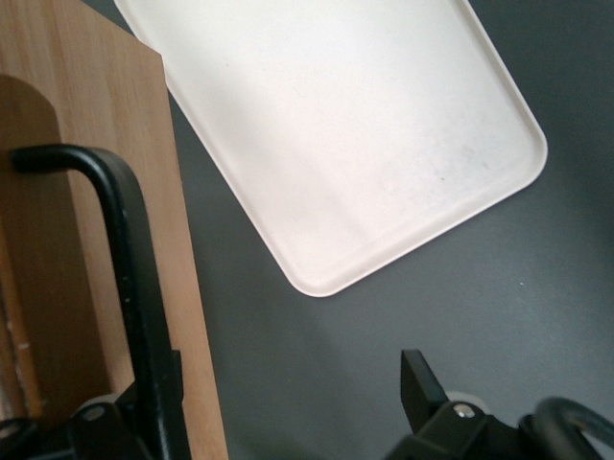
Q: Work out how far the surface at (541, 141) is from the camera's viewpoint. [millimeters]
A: approximately 332 mm
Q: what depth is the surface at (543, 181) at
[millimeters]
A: approximately 341 mm
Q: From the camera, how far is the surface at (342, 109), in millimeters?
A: approximately 354 mm
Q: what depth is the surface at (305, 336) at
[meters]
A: approximately 0.396 m
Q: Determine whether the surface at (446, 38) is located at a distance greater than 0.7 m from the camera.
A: no
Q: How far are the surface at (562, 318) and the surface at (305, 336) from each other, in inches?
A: approximately 10.1 in
